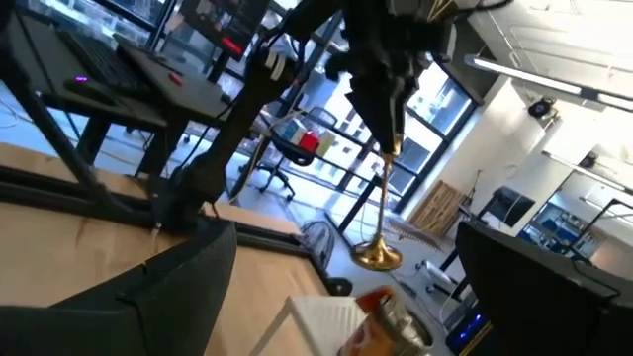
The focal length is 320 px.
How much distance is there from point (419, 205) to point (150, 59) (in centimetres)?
508.5

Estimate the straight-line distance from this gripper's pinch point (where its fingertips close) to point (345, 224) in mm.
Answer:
3586

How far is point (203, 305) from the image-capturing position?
0.270 ft

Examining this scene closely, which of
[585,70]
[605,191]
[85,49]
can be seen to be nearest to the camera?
[85,49]

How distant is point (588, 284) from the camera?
63mm

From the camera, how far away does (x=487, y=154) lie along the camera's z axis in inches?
215.37

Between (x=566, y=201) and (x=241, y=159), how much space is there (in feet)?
15.876

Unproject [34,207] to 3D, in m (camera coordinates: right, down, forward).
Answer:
(-0.477, 0.049, 0.523)

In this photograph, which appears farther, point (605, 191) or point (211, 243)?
point (605, 191)

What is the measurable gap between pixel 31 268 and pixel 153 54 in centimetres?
113.9

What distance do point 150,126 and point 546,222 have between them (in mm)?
5619

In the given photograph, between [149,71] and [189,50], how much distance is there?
247.4 centimetres

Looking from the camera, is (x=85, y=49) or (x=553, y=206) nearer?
(x=85, y=49)

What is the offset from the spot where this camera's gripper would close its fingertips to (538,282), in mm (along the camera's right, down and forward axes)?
(39, 5, -37)

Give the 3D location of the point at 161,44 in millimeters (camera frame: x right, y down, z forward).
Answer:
(-1597, -1316, 3144)

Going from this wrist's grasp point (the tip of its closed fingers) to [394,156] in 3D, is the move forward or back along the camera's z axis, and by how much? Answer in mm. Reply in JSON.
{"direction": "forward", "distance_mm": 244}

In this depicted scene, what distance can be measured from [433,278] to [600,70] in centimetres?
307.7

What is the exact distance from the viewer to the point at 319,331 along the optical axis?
0.411 meters

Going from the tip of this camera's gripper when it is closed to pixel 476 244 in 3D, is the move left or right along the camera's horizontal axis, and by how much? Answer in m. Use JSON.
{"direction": "right", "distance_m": 0.035}

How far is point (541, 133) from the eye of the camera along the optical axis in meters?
5.445

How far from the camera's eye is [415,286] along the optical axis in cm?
344.7

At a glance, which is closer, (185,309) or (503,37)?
(185,309)

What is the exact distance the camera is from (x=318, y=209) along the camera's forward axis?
12.687 ft

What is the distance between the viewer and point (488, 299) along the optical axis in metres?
0.090

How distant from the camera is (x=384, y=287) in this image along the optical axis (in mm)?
404

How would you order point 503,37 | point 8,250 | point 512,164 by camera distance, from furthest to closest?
point 512,164, point 503,37, point 8,250

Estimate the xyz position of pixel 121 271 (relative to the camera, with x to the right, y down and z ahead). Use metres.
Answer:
(-0.325, 0.151, 0.511)
